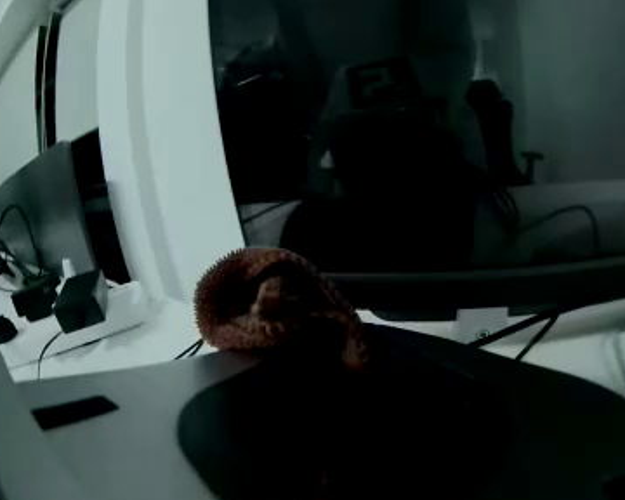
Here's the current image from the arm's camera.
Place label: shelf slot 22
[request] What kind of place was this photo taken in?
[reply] It looks like a dim indoor workspace with a white desk.
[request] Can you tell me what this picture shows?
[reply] A spiky reddish-brown object sits in front of a large dark screen that reflects a chair, with black adapters and cables off to the left.
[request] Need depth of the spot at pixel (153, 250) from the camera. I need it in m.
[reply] 0.436 metres
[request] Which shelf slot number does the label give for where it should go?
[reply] The label gives shelf slot 22.
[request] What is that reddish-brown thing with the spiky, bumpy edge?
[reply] It is a curled, textured object with small spikes along its outer edge, though exactly what it is isn't clear.
